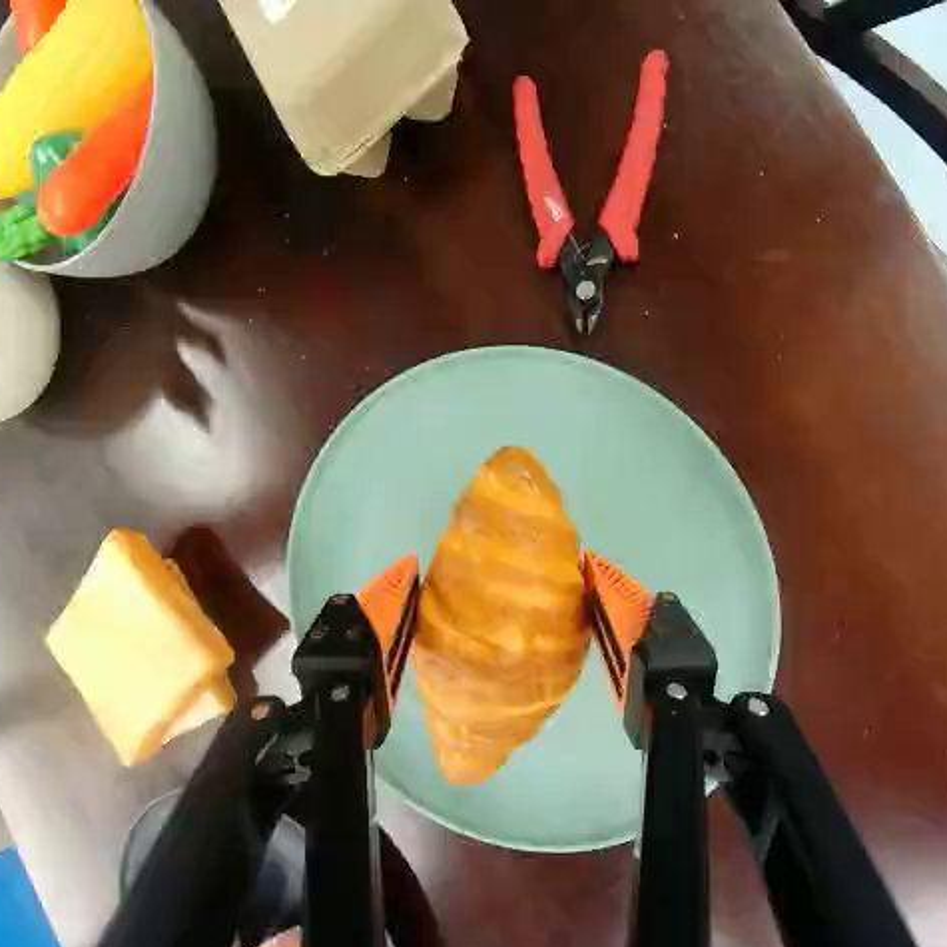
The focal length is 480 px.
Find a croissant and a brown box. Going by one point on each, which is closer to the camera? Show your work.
Croissant: pixel (503, 688), depth ~ 16.2 cm
Brown box: pixel (351, 68), depth ~ 20.0 cm
Depths: 16.2 < 20.0
Closer to the camera: croissant
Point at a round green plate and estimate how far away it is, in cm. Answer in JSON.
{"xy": [700, 521], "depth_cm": 21.3}
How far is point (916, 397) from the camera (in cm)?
19.5
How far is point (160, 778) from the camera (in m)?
0.35
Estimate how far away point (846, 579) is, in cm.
20.8
